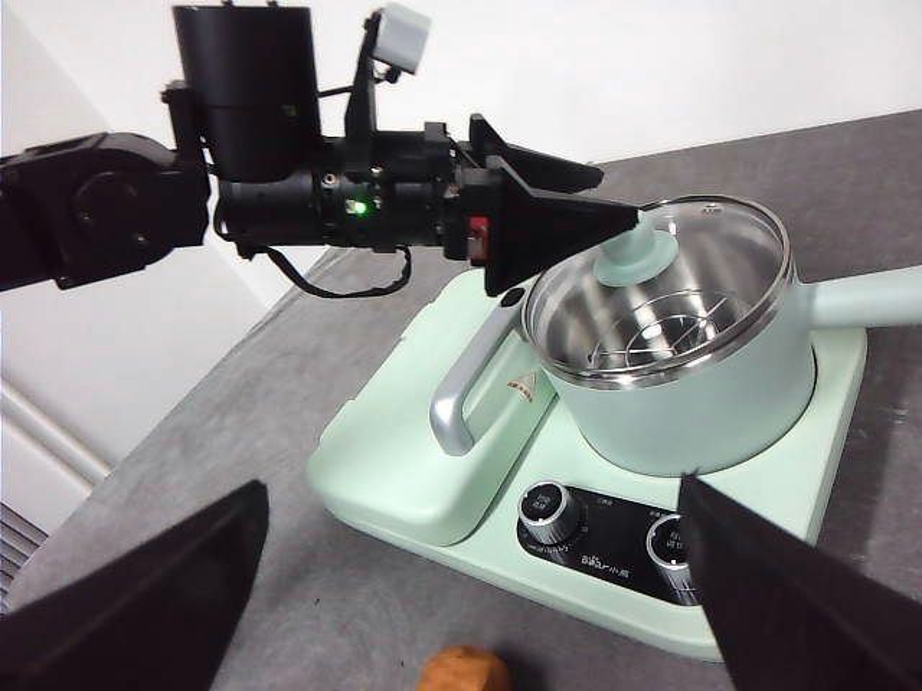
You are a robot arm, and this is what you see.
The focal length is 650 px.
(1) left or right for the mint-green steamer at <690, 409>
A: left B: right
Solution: B
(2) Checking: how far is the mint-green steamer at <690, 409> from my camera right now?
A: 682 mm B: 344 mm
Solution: B
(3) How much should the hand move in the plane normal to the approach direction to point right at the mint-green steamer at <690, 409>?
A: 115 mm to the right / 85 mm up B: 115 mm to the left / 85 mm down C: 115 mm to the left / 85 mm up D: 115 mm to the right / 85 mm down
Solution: D
